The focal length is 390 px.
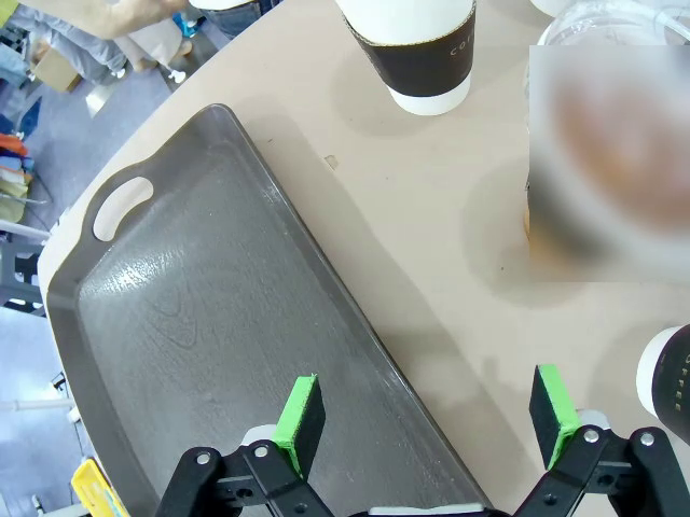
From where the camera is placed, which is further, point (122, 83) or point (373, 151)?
point (122, 83)

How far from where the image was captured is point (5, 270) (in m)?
1.327

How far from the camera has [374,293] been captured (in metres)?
0.255

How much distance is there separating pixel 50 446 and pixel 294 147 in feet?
7.998

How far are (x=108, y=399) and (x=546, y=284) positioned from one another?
38.9 centimetres

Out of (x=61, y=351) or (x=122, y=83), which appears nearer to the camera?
(x=61, y=351)

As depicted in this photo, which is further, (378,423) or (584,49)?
(378,423)

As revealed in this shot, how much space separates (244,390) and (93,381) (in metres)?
0.184

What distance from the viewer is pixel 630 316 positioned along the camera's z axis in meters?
0.200

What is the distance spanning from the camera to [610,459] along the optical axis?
77 millimetres

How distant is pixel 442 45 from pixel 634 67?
0.426 feet

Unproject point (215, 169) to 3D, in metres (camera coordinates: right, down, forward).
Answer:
(-0.109, -0.079, 0.309)

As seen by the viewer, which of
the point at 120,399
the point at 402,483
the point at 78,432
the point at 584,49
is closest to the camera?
the point at 584,49

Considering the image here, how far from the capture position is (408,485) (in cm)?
22.8

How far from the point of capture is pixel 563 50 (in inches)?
3.30

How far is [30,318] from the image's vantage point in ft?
5.799

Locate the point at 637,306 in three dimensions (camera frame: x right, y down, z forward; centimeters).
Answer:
(18.7, 2.7, 19.9)

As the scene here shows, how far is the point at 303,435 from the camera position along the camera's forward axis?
0.110 meters

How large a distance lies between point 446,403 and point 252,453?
16.8cm

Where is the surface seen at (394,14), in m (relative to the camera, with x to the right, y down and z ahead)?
(0.022, -0.114, 0.152)

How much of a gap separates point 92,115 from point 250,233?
223.5 cm

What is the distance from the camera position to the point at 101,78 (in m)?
1.834

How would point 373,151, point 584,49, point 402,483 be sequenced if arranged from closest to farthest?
1. point 584,49
2. point 402,483
3. point 373,151
